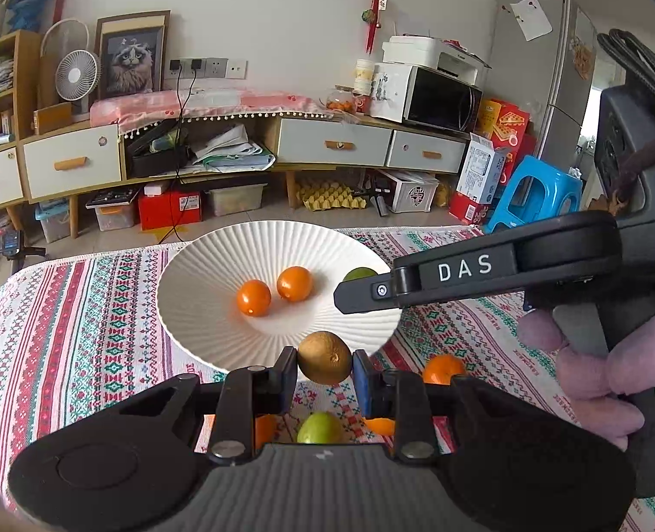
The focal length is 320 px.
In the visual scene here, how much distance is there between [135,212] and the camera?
0.984 m

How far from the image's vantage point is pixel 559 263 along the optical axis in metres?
0.070

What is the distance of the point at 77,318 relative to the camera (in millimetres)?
241

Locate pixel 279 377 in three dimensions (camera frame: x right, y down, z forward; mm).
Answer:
(-17, 38, 106)

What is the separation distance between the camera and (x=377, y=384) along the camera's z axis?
0.103 metres

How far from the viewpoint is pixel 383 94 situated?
48.29 inches

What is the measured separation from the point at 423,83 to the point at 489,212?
0.738 m

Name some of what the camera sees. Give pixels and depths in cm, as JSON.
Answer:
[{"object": "patterned tablecloth", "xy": [75, 310], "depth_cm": 24.8}, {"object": "white ribbed plate", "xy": [196, 289], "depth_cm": 26.8}, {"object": "brown kiwi-like fruit", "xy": [325, 357], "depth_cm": 13.8}]

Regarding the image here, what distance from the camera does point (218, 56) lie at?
1.012 meters

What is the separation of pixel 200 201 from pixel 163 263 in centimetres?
87.2

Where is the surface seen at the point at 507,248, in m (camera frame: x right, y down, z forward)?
(0.050, -0.005, 0.080)

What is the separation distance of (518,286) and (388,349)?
0.215 metres

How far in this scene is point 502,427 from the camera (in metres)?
0.059

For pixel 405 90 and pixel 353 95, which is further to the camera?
pixel 353 95

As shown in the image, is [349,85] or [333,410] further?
[349,85]

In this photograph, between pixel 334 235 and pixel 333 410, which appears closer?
pixel 333 410

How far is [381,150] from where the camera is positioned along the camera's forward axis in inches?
49.20

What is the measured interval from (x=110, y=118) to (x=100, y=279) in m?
0.785
